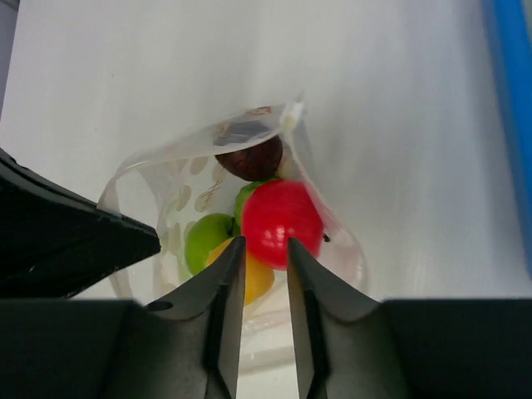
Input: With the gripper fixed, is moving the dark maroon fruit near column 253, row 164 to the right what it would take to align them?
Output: yep
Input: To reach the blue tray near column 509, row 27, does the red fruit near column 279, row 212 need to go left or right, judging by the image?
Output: right
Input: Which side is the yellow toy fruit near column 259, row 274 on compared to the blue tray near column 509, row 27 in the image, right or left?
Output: left
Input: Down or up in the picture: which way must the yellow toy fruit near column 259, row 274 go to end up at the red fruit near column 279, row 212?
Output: up
